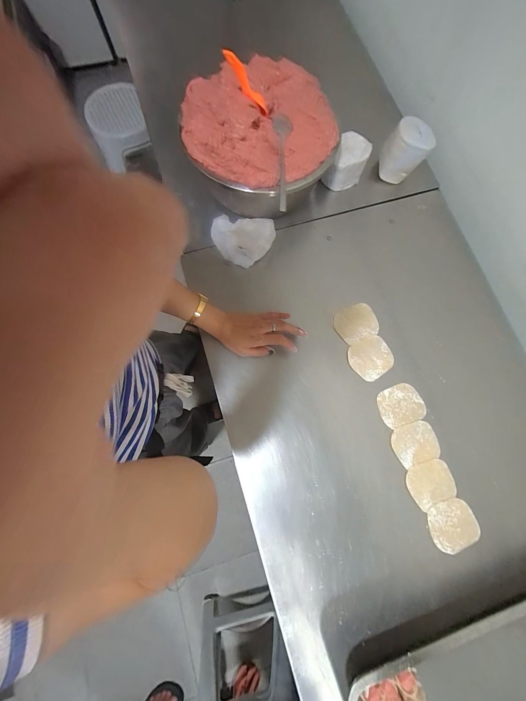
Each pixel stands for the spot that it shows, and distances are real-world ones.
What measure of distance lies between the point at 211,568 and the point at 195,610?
172mm

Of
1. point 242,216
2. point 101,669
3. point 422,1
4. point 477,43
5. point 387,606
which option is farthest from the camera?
point 101,669

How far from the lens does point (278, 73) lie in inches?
19.21

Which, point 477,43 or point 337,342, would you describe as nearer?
point 337,342

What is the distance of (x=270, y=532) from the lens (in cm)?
45.5

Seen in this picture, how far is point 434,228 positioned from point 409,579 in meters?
0.67

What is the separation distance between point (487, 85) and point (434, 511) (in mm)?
1540

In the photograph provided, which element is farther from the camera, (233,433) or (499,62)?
(499,62)

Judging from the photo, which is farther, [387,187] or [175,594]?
[175,594]

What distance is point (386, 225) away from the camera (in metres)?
0.59

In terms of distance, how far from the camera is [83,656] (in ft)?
3.44

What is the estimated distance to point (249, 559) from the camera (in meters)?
1.12

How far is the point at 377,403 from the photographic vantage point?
1.663 feet

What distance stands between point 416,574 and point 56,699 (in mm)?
1529

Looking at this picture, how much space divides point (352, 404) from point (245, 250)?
0.36m

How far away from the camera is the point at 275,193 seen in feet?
1.54

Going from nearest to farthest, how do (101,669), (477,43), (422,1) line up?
(422,1)
(477,43)
(101,669)

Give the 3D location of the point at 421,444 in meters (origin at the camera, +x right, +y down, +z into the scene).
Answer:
(0.288, 0.171, 0.489)

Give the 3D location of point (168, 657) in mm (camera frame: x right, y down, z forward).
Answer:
(-375, 1222, 1067)

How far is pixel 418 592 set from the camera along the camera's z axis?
0.44 metres

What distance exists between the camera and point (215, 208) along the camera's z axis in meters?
0.58

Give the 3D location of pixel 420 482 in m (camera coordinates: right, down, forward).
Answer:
(0.278, 0.234, 0.475)

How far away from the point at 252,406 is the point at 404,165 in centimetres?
58.6
